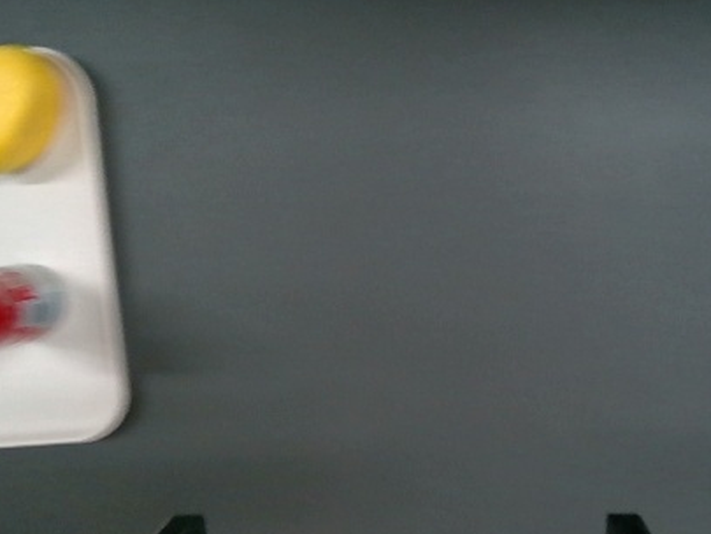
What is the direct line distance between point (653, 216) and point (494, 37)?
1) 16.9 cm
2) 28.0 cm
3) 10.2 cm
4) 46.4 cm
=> 1
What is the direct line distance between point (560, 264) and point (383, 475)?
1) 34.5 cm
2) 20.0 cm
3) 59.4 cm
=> 2
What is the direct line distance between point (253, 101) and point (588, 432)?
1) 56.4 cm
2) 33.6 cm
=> 2
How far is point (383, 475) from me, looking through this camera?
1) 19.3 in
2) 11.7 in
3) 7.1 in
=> 1
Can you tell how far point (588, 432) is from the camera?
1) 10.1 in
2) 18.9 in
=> 2
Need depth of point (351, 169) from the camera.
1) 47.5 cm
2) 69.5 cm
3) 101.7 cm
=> 1
